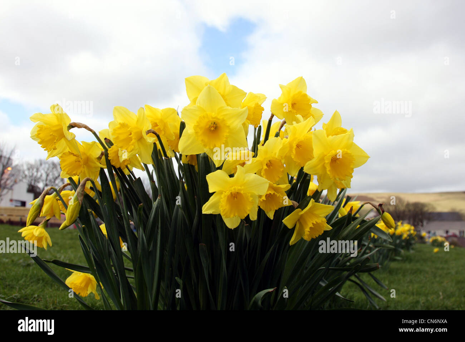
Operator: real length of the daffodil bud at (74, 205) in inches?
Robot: 3.0 inches
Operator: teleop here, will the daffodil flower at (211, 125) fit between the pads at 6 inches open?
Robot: Yep
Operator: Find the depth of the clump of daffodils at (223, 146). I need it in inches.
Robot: 19.5 inches
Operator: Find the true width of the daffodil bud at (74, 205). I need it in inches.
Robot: 0.7 inches
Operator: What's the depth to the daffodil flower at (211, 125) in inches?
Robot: 19.7 inches
